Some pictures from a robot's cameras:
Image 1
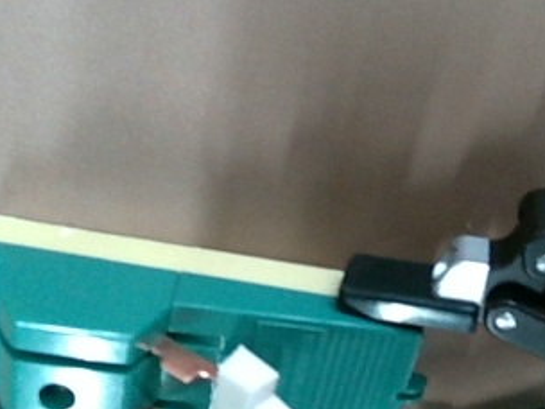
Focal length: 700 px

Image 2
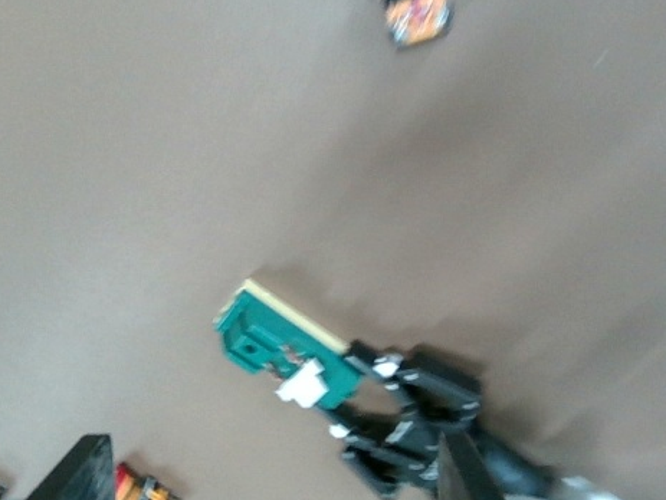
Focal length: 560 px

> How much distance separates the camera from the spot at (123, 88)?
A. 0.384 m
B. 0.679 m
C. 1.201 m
A. 0.384 m
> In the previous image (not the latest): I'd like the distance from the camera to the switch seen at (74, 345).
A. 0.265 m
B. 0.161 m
B. 0.161 m
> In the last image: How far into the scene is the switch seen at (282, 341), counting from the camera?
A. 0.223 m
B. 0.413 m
B. 0.413 m
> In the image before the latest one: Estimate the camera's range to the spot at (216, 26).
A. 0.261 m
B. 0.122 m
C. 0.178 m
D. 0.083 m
C. 0.178 m
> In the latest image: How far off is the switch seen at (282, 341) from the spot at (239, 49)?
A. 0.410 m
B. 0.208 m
B. 0.208 m
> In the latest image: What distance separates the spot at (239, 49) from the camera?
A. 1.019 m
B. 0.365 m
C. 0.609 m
B. 0.365 m
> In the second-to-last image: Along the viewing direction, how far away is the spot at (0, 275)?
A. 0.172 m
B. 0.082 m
A. 0.172 m
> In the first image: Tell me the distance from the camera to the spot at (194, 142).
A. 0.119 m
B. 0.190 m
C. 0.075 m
B. 0.190 m
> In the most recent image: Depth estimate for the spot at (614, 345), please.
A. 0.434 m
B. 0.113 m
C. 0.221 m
A. 0.434 m
